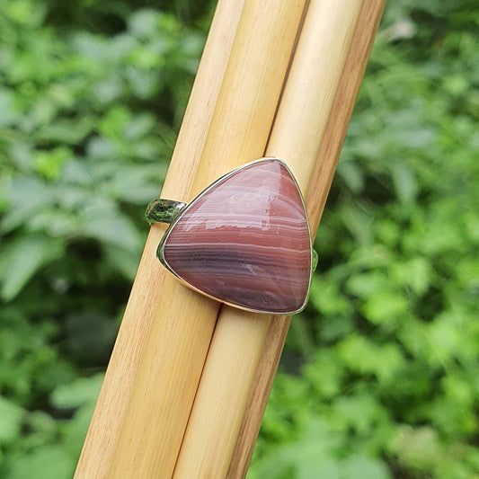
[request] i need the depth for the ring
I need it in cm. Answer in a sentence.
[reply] The camera is separated from the ring by 9.5cm.
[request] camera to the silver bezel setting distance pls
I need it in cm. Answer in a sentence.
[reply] Measured from the camera, the silver bezel setting is 9.7cm away.
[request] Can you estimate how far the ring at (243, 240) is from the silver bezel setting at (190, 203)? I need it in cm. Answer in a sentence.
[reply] In the real scene, the silver bezel setting at (190, 203) and the ring at (243, 240) are separated by 0.9cm, point to point.
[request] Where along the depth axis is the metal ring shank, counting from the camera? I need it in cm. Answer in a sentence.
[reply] Seen from the camera, the metal ring shank lies at a depth of 10.1cm.
